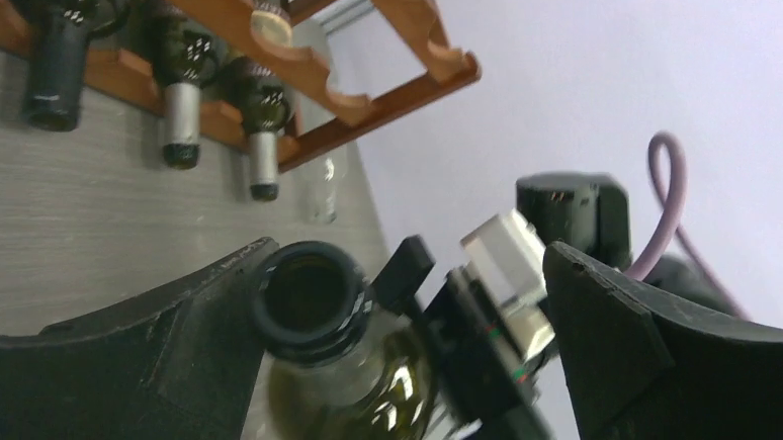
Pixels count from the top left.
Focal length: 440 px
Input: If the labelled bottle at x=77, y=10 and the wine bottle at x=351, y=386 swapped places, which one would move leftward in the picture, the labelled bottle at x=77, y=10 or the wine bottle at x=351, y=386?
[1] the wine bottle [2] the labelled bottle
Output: [1] the wine bottle
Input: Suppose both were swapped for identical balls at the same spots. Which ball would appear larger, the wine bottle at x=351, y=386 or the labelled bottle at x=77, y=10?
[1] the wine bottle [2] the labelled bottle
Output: [1] the wine bottle
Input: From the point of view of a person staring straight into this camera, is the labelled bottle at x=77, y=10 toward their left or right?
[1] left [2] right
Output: [2] right
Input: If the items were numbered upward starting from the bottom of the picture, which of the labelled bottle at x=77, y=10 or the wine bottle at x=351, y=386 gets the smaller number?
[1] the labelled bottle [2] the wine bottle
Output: [2] the wine bottle
